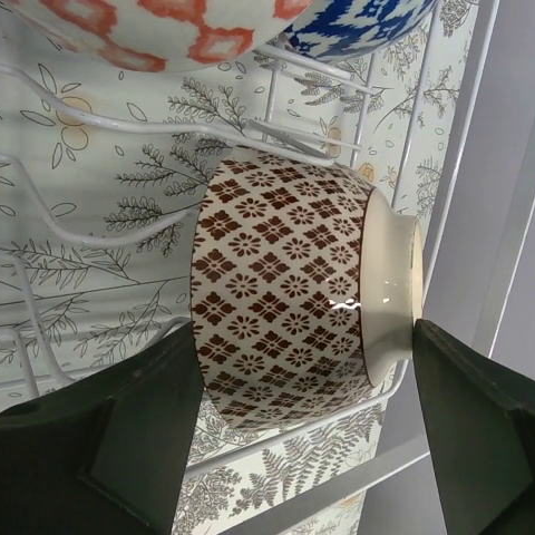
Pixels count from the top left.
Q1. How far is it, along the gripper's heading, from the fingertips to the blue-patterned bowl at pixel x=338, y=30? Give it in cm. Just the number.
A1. 7.0

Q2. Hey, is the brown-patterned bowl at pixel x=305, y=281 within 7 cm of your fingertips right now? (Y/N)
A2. Y

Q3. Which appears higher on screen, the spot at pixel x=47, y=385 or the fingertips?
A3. the fingertips

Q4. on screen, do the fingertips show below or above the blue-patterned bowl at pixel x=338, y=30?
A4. below

